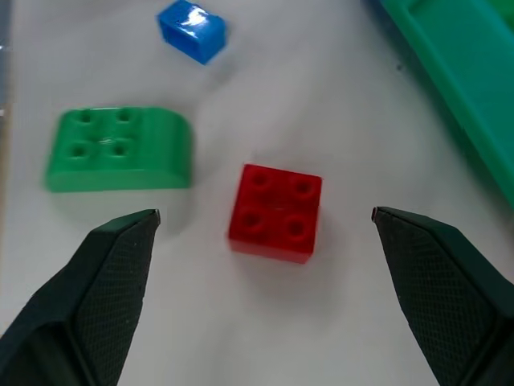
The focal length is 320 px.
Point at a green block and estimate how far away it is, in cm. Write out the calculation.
Pixel: (124, 148)
Edges: (52, 150), (192, 146)
Span in the image = √((192 - 52)² + (150 - 146)²) = 140 px
Real span ≈ 5.8 cm
Depth = focal length × real span / span in the image = 320 × 5.8 / 140 = 13.3 cm
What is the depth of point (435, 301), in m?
0.072
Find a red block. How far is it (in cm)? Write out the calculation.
Pixel: (274, 221)
Edges: (234, 206), (316, 221)
Span in the image = √((316 - 234)² + (221 - 206)²) = 83 px
Real span ≈ 3.2 cm
Depth = focal length × real span / span in the image = 320 × 3.2 / 83 = 12.3 cm
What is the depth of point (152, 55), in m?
0.180
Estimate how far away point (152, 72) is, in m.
0.175
